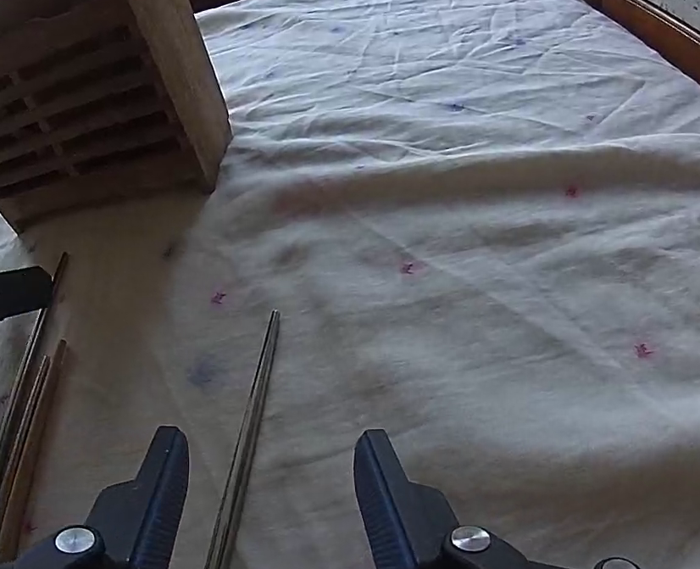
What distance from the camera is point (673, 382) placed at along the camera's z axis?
0.140 m

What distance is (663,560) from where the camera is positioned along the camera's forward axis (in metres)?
0.105

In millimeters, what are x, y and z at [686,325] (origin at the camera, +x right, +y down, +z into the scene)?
(117, 12, 153)

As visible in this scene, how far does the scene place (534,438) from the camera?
0.451 feet

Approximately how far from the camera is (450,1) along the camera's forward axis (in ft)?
1.257

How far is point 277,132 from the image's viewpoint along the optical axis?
0.913 feet

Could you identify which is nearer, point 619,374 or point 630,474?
point 630,474

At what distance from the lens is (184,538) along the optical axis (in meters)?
0.134

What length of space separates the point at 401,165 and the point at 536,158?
61 mm

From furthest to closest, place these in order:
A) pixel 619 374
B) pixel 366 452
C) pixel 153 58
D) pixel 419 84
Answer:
pixel 419 84 → pixel 153 58 → pixel 619 374 → pixel 366 452

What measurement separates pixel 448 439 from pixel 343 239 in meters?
0.096

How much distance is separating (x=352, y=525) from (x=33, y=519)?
11.1cm

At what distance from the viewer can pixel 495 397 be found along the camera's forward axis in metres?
0.150

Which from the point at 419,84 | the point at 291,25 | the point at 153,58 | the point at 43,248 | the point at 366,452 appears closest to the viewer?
the point at 366,452

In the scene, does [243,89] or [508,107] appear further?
[243,89]

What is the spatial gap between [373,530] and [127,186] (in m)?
0.221

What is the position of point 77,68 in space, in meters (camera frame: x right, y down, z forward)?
(-0.119, -0.101, 0.199)

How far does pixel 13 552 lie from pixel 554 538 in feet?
0.558

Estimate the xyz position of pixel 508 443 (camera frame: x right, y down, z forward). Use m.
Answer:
(0.046, 0.044, 0.139)

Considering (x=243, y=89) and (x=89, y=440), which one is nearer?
(x=89, y=440)

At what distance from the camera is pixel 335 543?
0.421 ft

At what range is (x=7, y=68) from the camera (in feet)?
0.635

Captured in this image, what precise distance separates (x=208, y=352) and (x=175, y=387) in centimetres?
1.7
